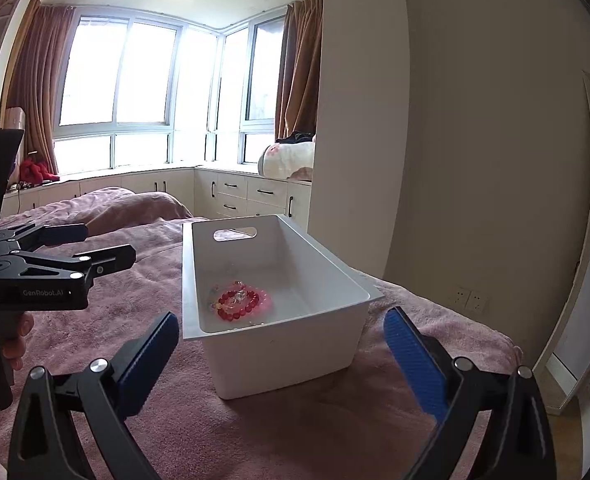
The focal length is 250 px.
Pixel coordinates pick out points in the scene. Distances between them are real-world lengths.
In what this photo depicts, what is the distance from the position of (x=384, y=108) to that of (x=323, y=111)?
258mm

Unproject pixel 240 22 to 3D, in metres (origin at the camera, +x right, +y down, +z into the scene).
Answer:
(-0.582, -2.477, 2.045)

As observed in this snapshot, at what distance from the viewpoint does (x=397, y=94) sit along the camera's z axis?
0.748 metres

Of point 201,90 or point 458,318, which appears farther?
point 201,90

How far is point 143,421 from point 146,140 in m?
2.740

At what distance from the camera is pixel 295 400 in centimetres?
21.5

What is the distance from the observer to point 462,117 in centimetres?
69.9

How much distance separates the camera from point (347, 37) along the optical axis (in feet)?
2.532

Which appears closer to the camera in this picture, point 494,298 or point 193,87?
point 494,298

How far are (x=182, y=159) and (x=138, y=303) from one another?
2.718m

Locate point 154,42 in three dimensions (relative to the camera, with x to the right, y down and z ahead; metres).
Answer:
(-1.456, -2.106, 1.757)

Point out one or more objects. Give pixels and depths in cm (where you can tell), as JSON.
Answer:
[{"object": "red bead bracelet", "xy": [241, 300]}, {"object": "pink blanket", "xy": [265, 450], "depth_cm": 15.7}, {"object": "white plastic bin", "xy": [282, 349], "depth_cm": 20.5}]

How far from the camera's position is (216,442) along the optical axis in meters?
0.157

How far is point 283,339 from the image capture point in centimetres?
20.1

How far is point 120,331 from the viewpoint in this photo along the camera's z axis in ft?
0.885

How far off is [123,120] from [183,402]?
2670 millimetres

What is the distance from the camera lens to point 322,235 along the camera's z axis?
108.4 centimetres

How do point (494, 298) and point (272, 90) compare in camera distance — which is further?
point (272, 90)
